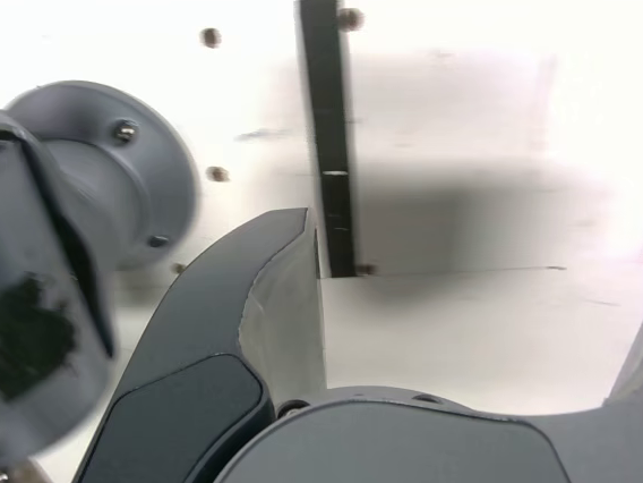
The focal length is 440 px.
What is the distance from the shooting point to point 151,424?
0.064 meters

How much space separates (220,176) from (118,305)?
0.121 metres

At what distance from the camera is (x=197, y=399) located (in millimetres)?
67

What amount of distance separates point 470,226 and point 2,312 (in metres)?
0.219

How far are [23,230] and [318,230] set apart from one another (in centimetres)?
14.8

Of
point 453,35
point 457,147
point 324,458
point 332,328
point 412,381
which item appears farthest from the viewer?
point 412,381

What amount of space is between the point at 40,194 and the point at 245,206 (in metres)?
0.111

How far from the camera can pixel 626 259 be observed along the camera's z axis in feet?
0.851

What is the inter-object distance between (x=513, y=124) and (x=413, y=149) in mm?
49

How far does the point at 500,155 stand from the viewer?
0.228 meters

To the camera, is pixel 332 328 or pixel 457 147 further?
pixel 332 328

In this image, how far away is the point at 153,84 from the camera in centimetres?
21.2

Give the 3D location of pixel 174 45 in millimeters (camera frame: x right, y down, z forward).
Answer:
(-67, -90, 203)

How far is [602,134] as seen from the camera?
0.221 meters

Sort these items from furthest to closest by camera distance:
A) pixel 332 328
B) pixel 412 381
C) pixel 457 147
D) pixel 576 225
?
pixel 412 381 > pixel 332 328 > pixel 576 225 > pixel 457 147

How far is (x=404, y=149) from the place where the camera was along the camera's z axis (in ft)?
0.744

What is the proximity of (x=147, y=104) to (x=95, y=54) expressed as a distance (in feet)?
0.101

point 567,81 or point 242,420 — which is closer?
point 242,420

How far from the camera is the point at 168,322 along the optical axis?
0.082 metres

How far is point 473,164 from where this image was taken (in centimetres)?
23.1

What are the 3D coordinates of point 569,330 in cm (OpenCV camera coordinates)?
(16.2, 5.8, 28.9)

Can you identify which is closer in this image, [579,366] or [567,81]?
[567,81]

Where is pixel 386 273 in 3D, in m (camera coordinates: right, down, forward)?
(0.039, 0.020, 0.268)
